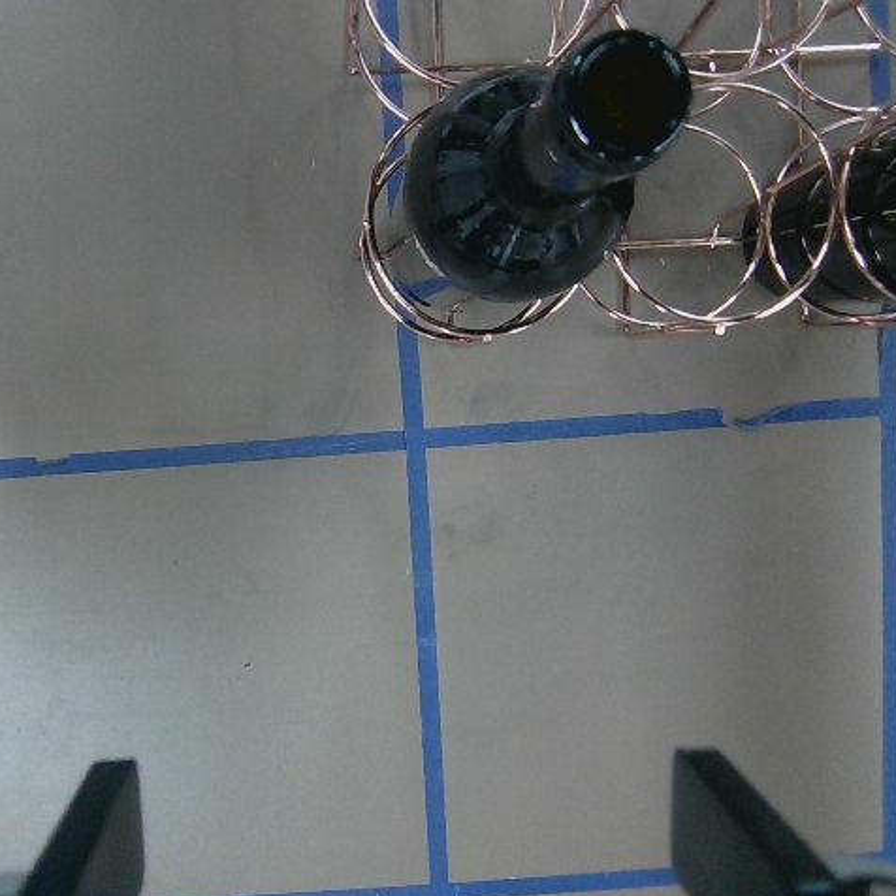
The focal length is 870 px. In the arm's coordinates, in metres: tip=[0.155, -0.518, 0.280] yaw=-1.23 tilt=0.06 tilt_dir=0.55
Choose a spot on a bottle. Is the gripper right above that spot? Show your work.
Bottle: pixel (516, 187)
Going straight down, the gripper lands at: (369, 550)
Error right in the picture ≈ 0.037 m
Error up in the picture ≈ 0.126 m
Picture right, in the arm's axes = (cos(yaw), sin(yaw)) = (cos(-1.23), sin(-1.23)) = (0.334, -0.942)
Picture up, in the arm's axes = (-sin(yaw), cos(yaw)) = (0.942, 0.334)
Move = error right × picture right + error up × picture up = 0.037 × (0.334, -0.942) + 0.126 × (0.942, 0.334) = (0.131, 0.007) m
New position = tip + move = (0.155, -0.518) + (0.131, 0.007) = (0.286, -0.511) m
Distance to move = √(0.131² + 0.007²) = 0.131 m
Lined up (within 0.02 m)? 0.131 ≥ 0.02, so no
